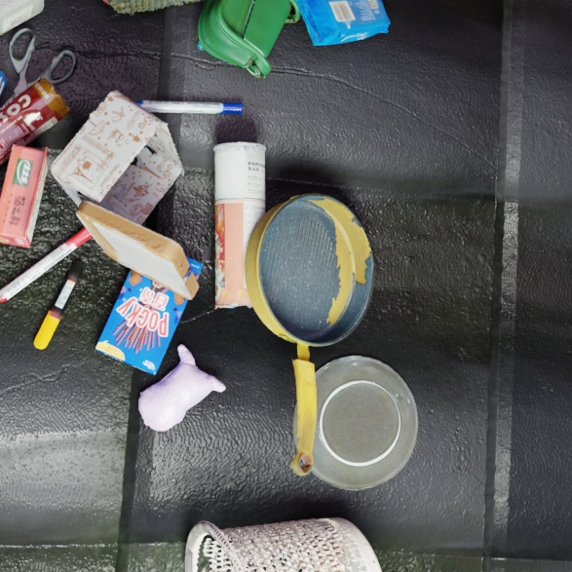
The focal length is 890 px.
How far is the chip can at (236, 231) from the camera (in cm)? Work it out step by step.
Edge pixels: (239, 142), (239, 306)
Actual size parallel to the image plane ≈ 21.7 cm
Size in pixels = 306 - 142 = 164 px
Depth = focal length · actual size / size in pixels = 890 · 21.7 / 164 = 117.8 cm
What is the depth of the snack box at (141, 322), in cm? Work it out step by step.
Edge pixels: (159, 284), (125, 363)
Actual size parallel to the image plane ≈ 11.2 cm
Size in pixels = √((159 - 125)² + (363 - 284)²) = 86 px
Depth = focal length · actual size / size in pixels = 890 · 11.2 / 86 = 115.9 cm
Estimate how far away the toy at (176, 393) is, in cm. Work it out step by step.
Edge pixels: (200, 369), (144, 425)
Actual size parallel to the image plane ≈ 10.3 cm
Size in pixels = √((200 - 144)² + (425 - 369)²) = 79 px
Depth = focal length · actual size / size in pixels = 890 · 10.3 / 79 = 116.0 cm
